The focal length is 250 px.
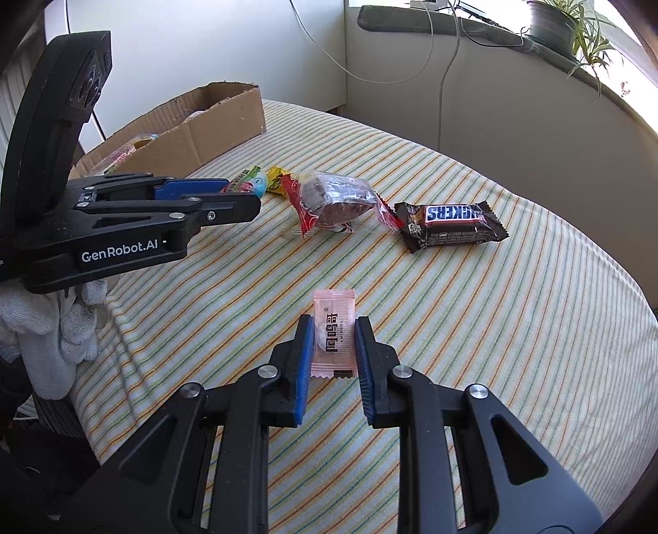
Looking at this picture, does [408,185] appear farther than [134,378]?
Yes

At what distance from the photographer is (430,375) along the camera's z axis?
117 millimetres

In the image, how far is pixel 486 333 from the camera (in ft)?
0.416

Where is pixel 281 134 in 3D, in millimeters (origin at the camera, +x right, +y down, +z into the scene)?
(-60, -153, 279)

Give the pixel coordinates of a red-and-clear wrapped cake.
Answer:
(333,201)

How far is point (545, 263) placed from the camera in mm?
151

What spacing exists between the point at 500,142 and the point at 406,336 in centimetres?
53.0

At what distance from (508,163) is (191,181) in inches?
23.38

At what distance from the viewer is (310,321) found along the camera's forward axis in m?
0.111

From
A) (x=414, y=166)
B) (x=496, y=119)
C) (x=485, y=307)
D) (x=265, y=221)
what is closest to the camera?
(x=485, y=307)

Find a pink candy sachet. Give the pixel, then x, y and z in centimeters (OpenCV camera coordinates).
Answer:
(333,308), at (0.1, 2.5, 12.5)

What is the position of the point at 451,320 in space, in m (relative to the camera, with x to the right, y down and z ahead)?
(0.071, 0.036, 0.135)

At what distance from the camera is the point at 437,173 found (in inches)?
8.57

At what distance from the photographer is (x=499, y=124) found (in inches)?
15.56

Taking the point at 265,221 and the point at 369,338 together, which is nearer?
the point at 369,338

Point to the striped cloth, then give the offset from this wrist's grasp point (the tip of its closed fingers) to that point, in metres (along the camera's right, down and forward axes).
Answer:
(493, 328), offset (0.098, 0.006, -0.001)

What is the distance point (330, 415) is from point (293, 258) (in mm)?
100

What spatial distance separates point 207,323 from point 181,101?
366 millimetres

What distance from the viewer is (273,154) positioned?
246mm

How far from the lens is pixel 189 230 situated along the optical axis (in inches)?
3.87
